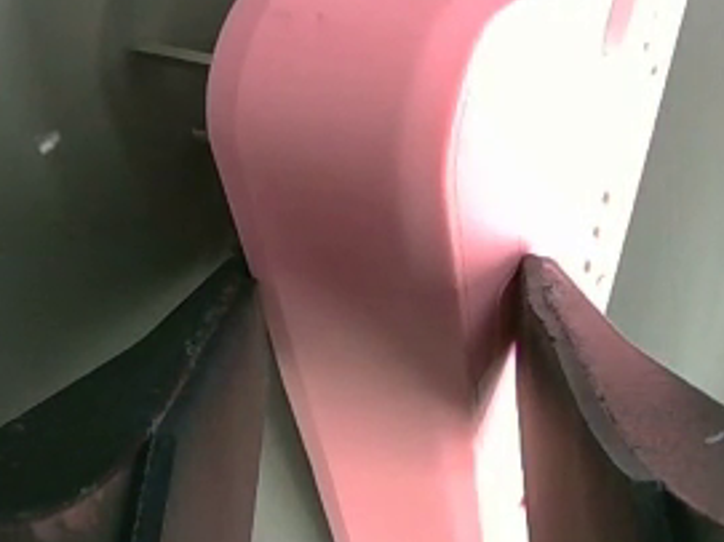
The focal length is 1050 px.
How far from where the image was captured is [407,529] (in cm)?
17.0

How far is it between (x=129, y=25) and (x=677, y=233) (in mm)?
230

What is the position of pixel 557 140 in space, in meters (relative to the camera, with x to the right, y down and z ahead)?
(0.027, -0.018, 0.145)

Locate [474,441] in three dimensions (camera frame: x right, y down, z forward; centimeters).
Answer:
(1.5, 2.3, 14.5)

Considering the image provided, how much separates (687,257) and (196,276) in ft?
0.737

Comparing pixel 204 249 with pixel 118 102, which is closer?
pixel 118 102

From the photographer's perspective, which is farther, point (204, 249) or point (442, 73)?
point (204, 249)

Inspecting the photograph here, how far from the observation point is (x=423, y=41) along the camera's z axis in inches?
4.31

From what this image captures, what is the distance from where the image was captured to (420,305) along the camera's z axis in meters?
0.126

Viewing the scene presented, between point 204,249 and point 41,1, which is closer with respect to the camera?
point 41,1

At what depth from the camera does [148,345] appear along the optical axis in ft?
0.362

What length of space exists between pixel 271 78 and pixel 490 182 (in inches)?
1.13

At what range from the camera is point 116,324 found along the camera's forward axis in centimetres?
14.5

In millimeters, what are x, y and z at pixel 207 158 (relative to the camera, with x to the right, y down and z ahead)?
(-22, -16, 151)

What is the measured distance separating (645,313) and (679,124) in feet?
0.189

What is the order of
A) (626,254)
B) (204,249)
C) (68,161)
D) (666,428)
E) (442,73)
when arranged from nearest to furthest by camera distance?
(666,428), (442,73), (68,161), (204,249), (626,254)

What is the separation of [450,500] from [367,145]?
0.067 m

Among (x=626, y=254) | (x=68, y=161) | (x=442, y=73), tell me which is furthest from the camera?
(x=626, y=254)

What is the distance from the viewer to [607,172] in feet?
0.587

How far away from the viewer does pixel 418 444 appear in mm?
149

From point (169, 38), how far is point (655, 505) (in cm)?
9.6

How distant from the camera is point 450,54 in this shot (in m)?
0.109

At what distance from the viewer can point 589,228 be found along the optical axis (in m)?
0.175
